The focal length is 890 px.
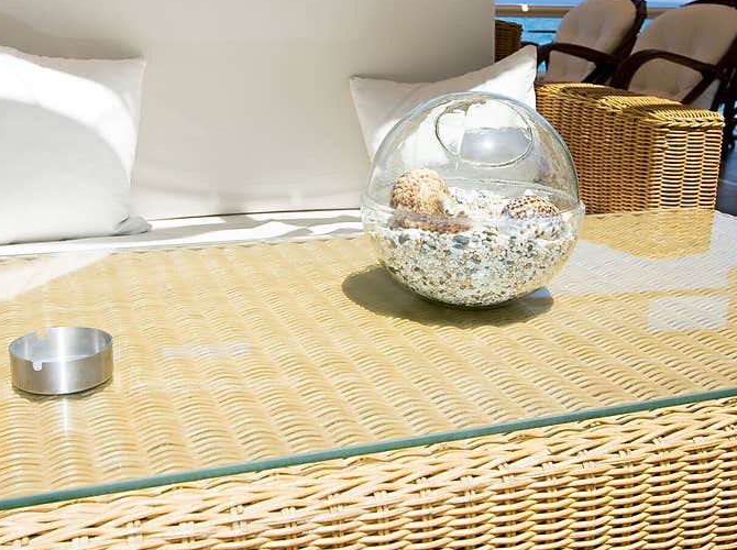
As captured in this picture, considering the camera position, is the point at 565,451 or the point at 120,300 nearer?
the point at 565,451

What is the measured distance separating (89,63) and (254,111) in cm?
37

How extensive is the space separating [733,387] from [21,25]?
5.10ft

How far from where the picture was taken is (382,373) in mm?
913

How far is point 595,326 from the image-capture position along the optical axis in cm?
105

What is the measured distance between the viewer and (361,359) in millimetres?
952

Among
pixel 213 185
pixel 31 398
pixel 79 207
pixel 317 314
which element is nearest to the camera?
pixel 31 398

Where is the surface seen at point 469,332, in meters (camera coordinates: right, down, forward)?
(0.12, 0.07, 1.03)

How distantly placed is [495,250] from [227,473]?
431mm

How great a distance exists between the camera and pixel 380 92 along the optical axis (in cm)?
201

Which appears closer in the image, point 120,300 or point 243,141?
point 120,300

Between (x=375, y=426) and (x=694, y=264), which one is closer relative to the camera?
(x=375, y=426)

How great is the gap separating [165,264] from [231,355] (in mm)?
362

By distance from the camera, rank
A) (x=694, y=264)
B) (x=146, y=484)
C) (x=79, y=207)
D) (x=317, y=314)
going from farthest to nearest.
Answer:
(x=79, y=207) → (x=694, y=264) → (x=317, y=314) → (x=146, y=484)

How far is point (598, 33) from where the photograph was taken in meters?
4.89

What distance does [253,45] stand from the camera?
77.4 inches

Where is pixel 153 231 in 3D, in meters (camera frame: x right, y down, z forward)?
(-0.44, -0.09, 1.80)

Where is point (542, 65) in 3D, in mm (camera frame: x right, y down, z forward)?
(1136, -1366, 5858)

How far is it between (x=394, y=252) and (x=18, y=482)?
20.3 inches

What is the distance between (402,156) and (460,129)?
83 millimetres

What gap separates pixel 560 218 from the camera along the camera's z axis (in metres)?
1.05

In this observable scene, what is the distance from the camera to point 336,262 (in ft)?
4.26

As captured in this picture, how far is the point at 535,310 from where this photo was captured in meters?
1.10
